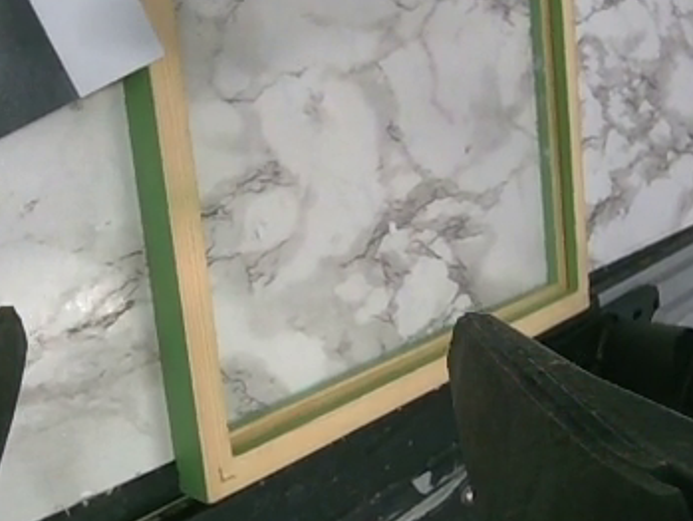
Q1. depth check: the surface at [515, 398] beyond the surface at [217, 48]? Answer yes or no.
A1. No.

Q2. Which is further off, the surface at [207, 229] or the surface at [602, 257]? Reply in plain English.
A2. The surface at [602, 257] lies farther out.

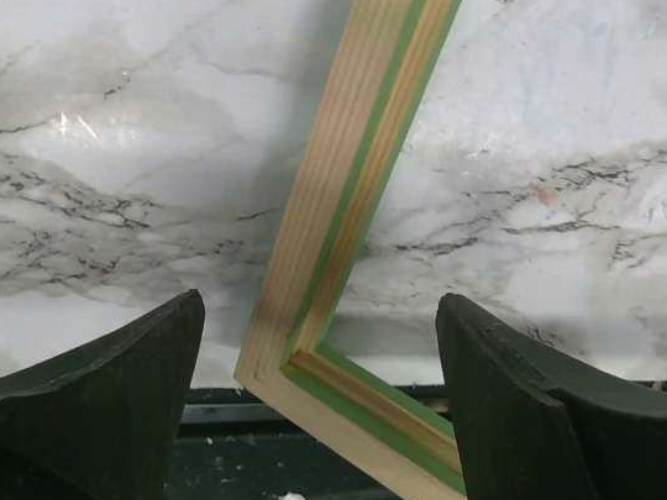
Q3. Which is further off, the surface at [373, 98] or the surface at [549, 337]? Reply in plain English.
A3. The surface at [549, 337] lies farther out.

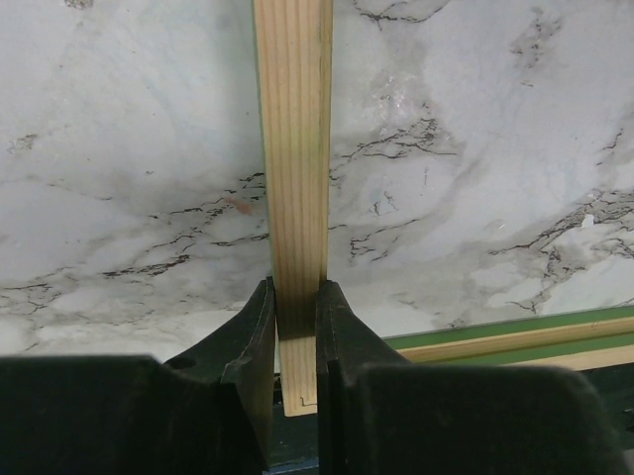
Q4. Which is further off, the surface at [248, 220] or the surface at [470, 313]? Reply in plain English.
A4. The surface at [470, 313] lies farther out.

